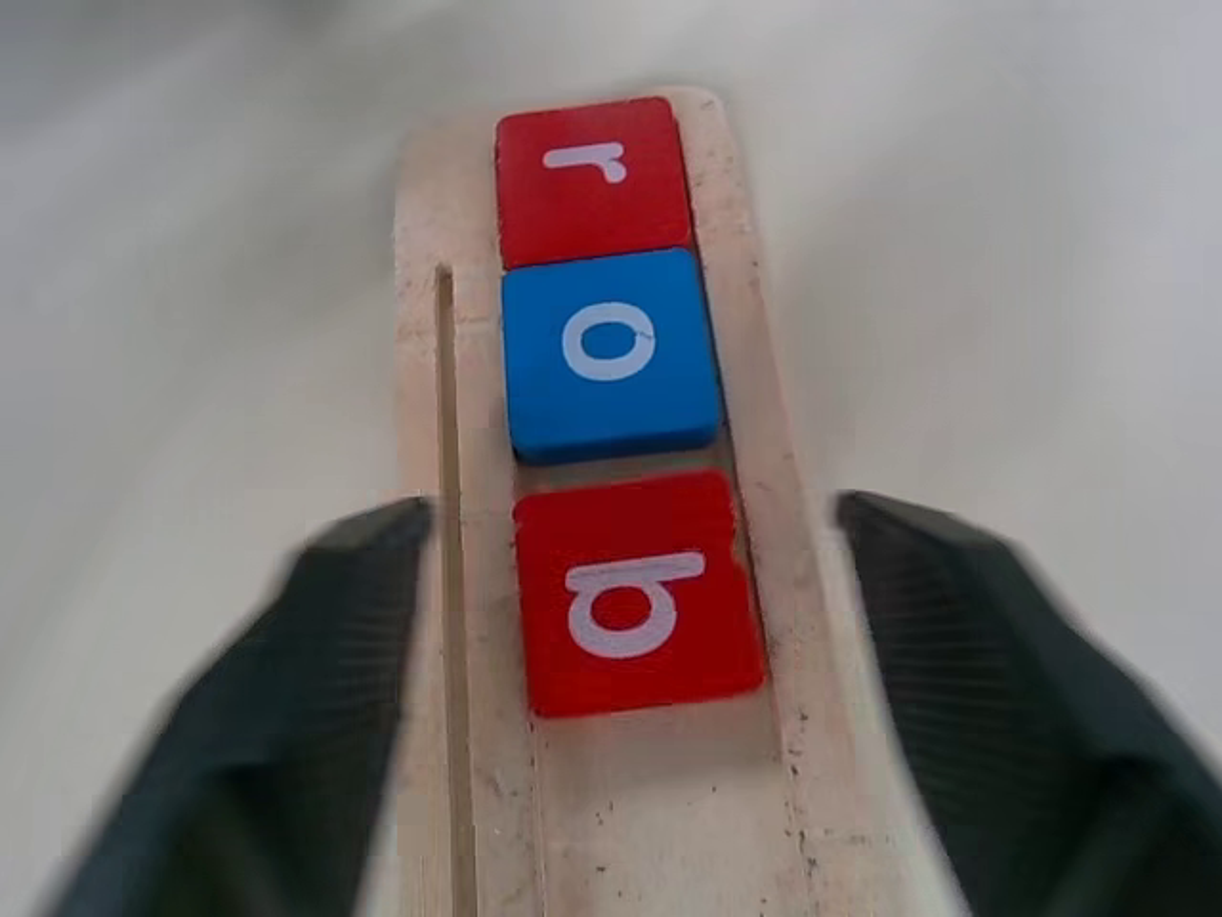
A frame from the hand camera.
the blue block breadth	3 centimetres.
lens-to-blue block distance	12 centimetres.
